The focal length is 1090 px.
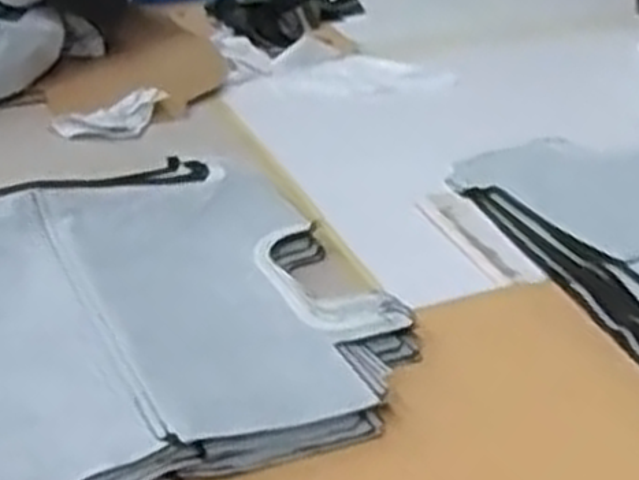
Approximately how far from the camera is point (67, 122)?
40.03 inches

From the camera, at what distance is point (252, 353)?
685 mm

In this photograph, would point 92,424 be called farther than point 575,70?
No

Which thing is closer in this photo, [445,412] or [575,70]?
[445,412]

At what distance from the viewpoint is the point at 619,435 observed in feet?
2.20

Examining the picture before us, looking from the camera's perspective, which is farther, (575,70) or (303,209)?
(575,70)

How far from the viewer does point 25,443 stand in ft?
1.95

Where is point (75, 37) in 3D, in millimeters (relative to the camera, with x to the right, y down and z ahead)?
(-267, -222, 1169)

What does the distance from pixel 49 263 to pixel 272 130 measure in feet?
1.34

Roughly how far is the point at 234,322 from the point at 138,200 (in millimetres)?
158

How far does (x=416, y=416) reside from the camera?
0.66 m

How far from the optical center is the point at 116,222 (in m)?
0.79

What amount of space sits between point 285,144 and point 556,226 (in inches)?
13.01

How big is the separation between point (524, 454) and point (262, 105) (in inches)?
21.90

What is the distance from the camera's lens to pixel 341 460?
63.0 cm

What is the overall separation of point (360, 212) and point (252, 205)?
26.2 cm

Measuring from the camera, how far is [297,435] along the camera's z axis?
24.78 inches

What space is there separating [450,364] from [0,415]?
280 mm

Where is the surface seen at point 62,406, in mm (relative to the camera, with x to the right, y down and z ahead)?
(-146, 95, 615)

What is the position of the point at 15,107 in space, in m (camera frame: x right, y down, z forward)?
(-0.299, -0.130, 1.050)

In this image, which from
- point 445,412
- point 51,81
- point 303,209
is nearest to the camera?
point 445,412

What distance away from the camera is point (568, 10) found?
1.32 metres

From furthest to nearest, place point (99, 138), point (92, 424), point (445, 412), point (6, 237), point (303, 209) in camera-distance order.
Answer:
point (99, 138)
point (303, 209)
point (6, 237)
point (445, 412)
point (92, 424)
